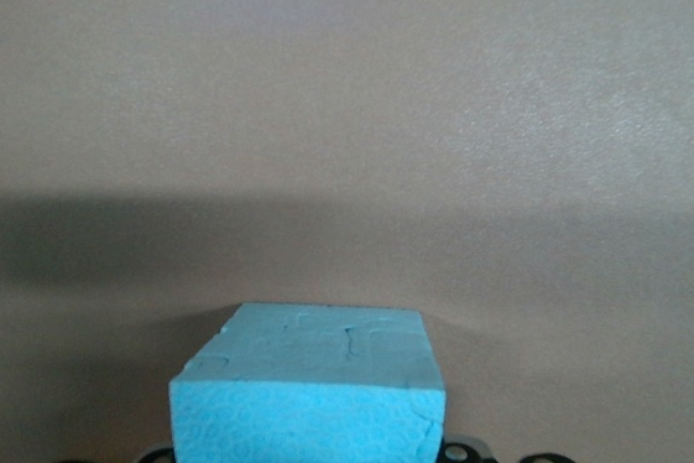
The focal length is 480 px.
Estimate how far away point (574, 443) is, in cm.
16.6
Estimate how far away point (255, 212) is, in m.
0.158
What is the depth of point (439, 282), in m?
0.160
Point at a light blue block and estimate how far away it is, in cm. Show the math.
Position in the image: (325, 396)
Edges: (169, 388), (444, 403)
Span in the image = √((444 − 169)² + (403 − 388)²) = 275 px
Real span ≈ 5.9 cm
Depth = focal length × real span ÷ span in the image = 480 × 5.9 ÷ 275 = 10.3 cm
